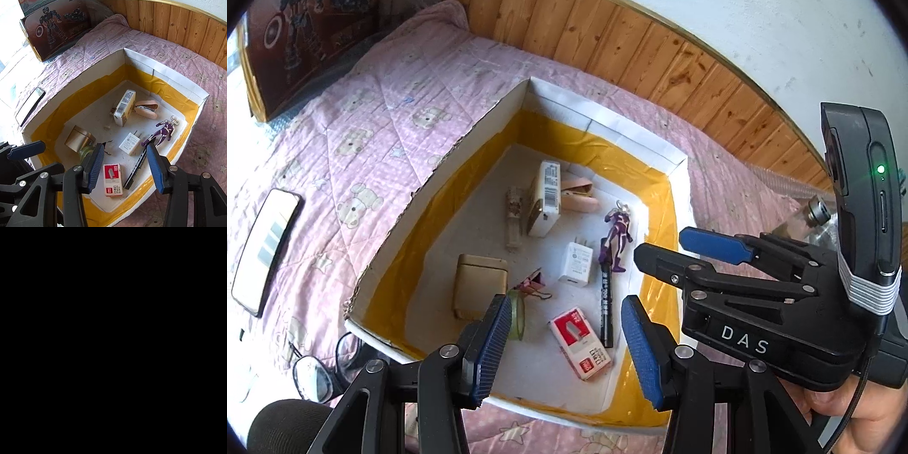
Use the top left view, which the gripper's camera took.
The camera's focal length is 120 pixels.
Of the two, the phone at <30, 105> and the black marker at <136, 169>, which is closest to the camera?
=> Between the phone at <30, 105> and the black marker at <136, 169>, the one more in the foreground is the black marker.
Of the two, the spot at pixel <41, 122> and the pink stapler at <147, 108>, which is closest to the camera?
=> Between the spot at pixel <41, 122> and the pink stapler at <147, 108>, the one more in the foreground is the spot at pixel <41, 122>.
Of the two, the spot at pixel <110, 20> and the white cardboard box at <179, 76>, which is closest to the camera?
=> Between the spot at pixel <110, 20> and the white cardboard box at <179, 76>, the one more in the foreground is the white cardboard box at <179, 76>.
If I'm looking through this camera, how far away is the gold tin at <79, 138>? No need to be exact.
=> From the lens, the gold tin at <79, 138> is about 23 cm away.
